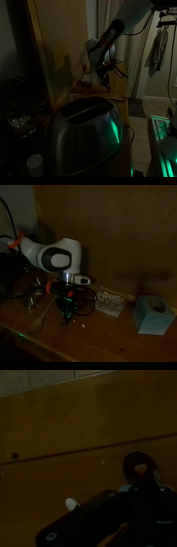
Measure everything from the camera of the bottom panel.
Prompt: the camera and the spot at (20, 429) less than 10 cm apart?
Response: nope

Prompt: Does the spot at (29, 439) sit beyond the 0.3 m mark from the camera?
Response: nope

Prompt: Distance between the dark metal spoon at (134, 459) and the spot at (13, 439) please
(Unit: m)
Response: That's roughly 0.144 m.

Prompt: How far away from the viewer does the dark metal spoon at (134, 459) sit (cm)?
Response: About 18.2 cm.

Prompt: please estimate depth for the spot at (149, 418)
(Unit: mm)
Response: 182 mm or so.

